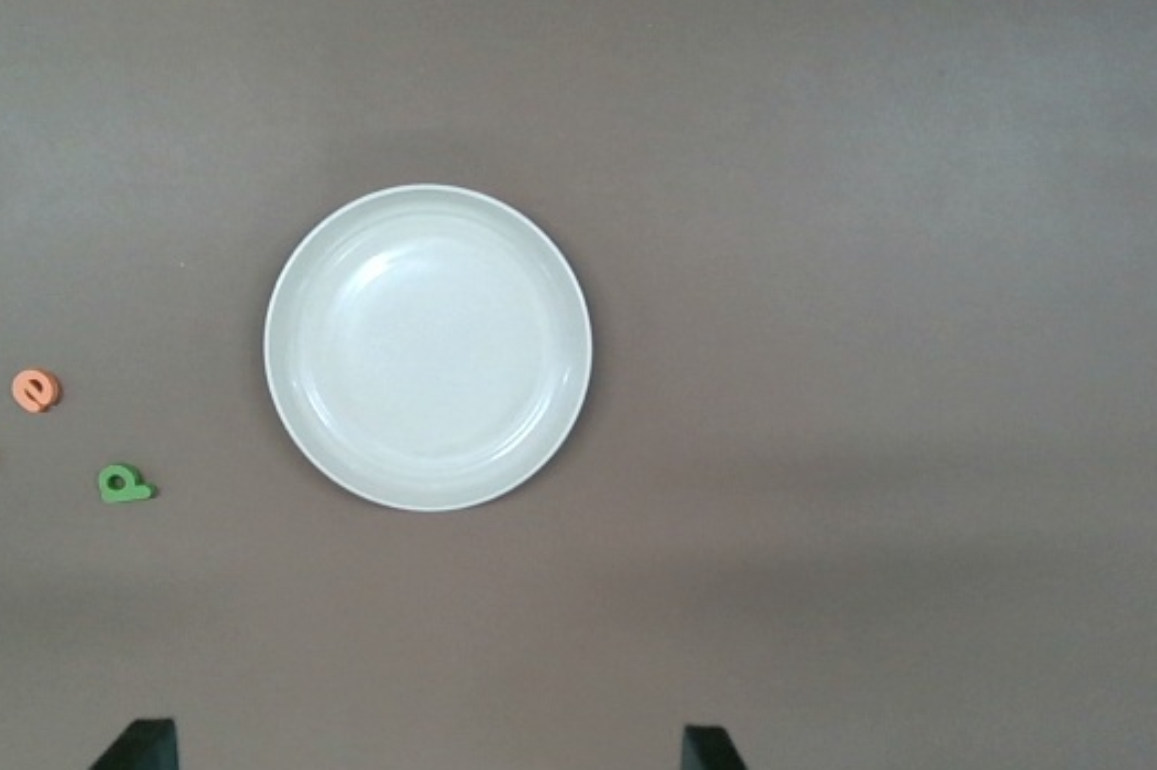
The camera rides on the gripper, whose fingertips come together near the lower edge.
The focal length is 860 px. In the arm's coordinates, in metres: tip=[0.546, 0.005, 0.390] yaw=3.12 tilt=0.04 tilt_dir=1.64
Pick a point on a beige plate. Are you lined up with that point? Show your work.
Beige plate: pixel (429, 343)
Spot straight below the gripper: (468, 431)
Error right in the image ≈ -0.023 m
Error up in the image ≈ 0.057 m
Image right, in the arm's axes = (cos(yaw), sin(yaw)) = (cos(3.12), sin(3.12)) = (-1.000, 0.022)
Image up, in the arm's axes = (-sin(yaw), cos(yaw)) = (-0.022, -1.000)
Move = error right * image right + error up * image up = -0.023 * (-1.000, 0.022) + 0.057 * (-0.022, -1.000) = (0.022, -0.058) m
New position = tip + move = (0.546, 0.005) + (0.022, -0.058) = (0.568, -0.053) m
Length of the move = sqrt(0.022^2 + (-0.058)^2) = 0.062 m
Lined up (within 0.02 m)? 0.062 >= 0.02, so no
